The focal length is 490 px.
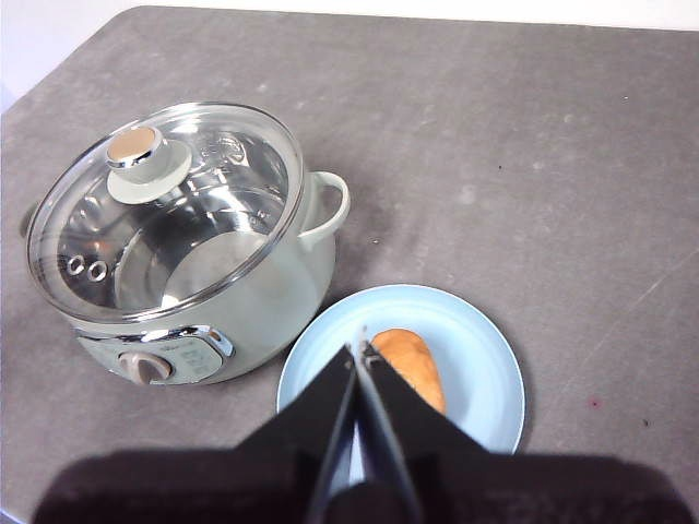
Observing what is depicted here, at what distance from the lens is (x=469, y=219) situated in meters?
0.525

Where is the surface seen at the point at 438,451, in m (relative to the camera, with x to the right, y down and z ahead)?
(0.013, 0.031, 0.079)

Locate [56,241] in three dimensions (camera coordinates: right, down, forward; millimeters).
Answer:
(-255, -16, 418)

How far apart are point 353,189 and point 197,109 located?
19.4 cm

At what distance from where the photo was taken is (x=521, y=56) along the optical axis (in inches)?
26.27

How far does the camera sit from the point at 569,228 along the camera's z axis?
0.496 metres

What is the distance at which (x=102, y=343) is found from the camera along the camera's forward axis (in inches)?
14.17

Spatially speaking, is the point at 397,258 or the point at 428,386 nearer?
the point at 428,386

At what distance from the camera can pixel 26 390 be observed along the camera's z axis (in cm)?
49.6

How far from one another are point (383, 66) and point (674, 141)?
0.384 meters

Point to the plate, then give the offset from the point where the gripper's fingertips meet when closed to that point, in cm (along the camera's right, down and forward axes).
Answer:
[481, 370], offset (10.5, 6.9, 28.9)

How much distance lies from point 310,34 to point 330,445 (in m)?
0.820

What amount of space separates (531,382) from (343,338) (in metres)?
0.168

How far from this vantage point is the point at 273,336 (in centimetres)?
42.1

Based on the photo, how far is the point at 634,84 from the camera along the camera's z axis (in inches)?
23.47

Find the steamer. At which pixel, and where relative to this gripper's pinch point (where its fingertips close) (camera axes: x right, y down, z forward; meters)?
(289, 290), offset (-0.057, 0.000, 0.278)

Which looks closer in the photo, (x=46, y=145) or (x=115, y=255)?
(x=115, y=255)

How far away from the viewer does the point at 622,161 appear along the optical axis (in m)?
0.532

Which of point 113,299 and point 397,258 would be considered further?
point 397,258
